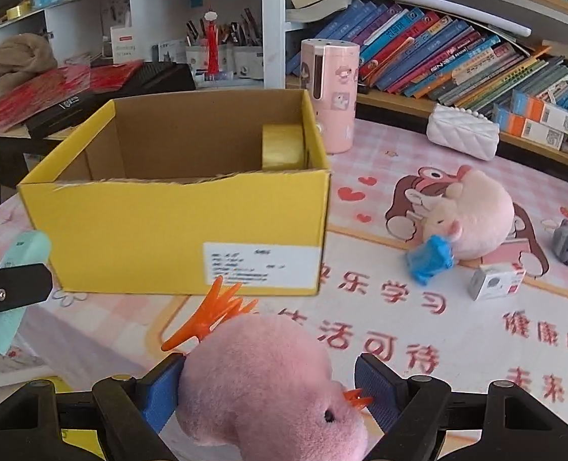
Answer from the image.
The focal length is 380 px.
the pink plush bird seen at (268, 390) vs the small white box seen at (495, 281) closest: the pink plush bird
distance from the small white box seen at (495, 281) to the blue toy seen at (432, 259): 2.6 inches
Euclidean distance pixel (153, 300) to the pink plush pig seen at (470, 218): 11.6 inches
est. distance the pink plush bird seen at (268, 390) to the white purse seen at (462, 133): 22.5 inches
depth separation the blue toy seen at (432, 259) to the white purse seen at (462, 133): 9.2 inches
